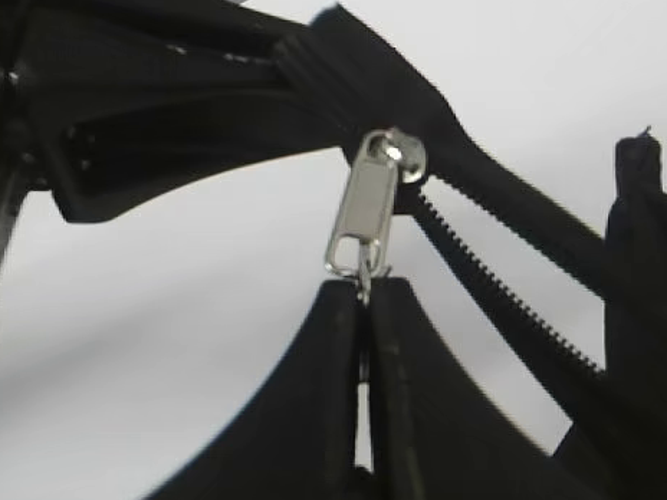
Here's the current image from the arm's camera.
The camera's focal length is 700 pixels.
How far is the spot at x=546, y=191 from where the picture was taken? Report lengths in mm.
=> About 371 mm.
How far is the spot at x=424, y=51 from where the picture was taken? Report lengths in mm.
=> About 462 mm.
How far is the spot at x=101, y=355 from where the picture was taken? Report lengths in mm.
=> About 420 mm.
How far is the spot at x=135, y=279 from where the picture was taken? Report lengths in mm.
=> About 443 mm.
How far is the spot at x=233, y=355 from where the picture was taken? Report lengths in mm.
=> About 388 mm.
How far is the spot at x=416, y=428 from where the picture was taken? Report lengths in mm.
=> About 77 mm.
